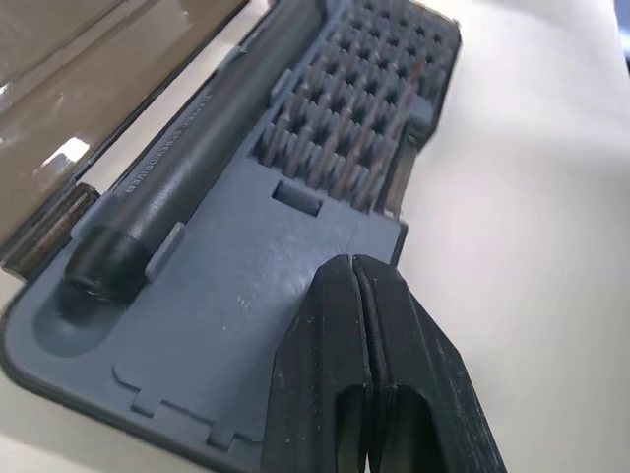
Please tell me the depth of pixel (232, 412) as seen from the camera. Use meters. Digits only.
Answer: 0.08
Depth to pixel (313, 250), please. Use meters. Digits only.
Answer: 0.10
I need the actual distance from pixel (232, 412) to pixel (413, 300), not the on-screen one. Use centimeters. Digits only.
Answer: 4
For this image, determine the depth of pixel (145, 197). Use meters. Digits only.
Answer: 0.09
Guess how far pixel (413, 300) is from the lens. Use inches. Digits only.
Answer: 3
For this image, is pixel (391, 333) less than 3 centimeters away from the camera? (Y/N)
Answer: N
